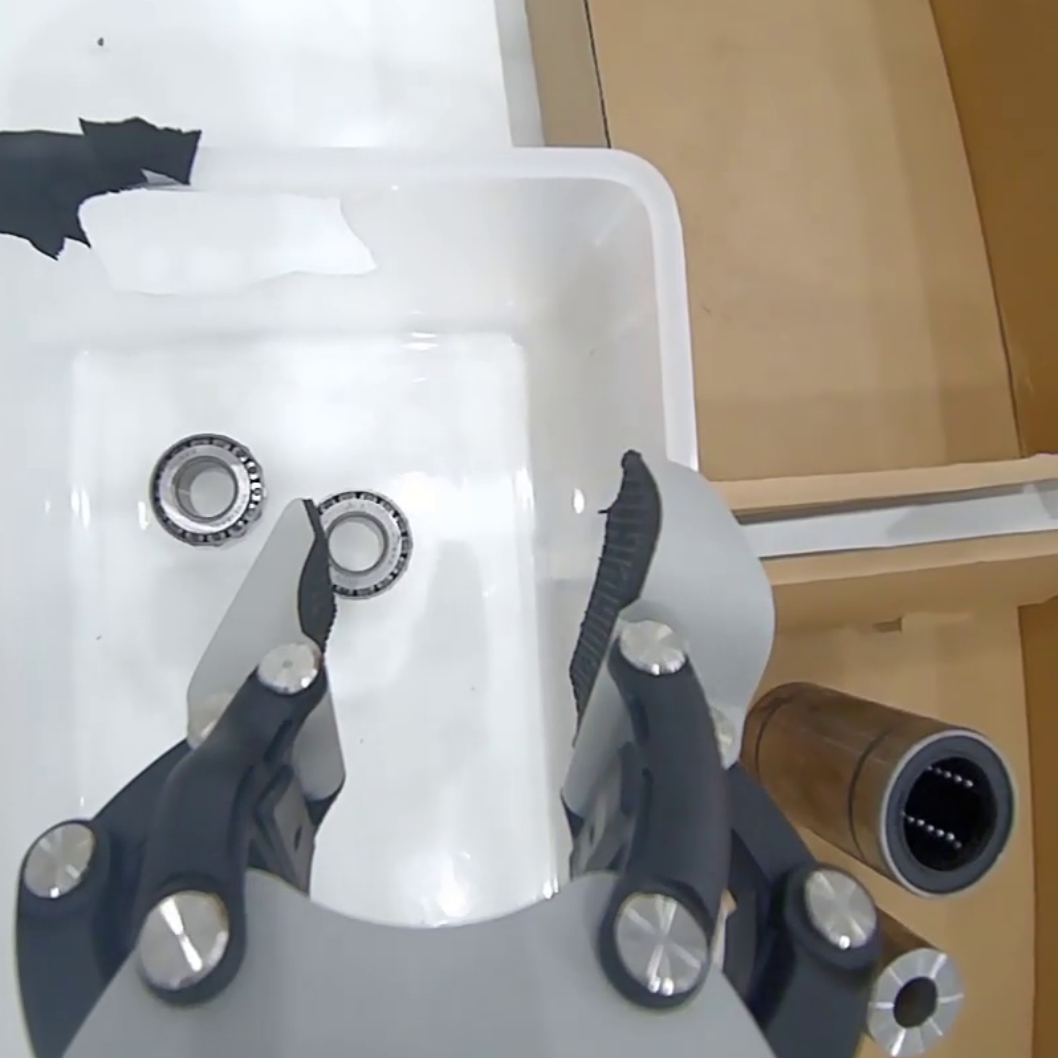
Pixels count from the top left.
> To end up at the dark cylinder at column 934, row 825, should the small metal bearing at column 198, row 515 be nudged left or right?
right
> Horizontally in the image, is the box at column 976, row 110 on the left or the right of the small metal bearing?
right
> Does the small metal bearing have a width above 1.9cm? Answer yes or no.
Yes.
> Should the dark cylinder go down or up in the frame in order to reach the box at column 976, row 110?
up
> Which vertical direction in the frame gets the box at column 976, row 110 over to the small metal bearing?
down
